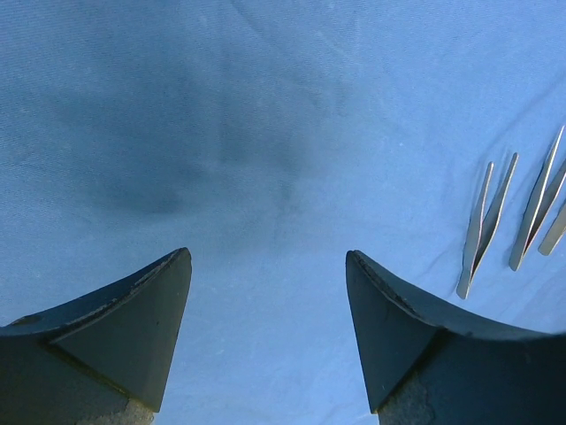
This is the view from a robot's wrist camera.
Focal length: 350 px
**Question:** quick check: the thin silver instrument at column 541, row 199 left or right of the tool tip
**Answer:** right

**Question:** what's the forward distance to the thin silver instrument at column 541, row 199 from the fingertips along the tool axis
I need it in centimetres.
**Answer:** 9.7 centimetres in the pointing direction.

